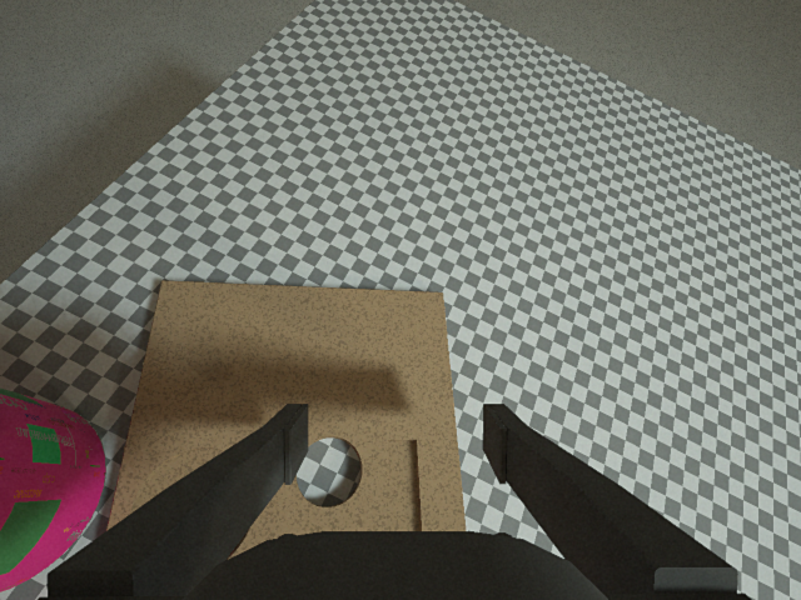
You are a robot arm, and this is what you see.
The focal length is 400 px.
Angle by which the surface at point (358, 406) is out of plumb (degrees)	90
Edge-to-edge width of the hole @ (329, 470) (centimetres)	3.1
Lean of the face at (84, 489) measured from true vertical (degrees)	0
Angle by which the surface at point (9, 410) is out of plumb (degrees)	0
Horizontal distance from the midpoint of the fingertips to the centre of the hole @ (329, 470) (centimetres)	3.0
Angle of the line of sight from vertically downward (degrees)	27
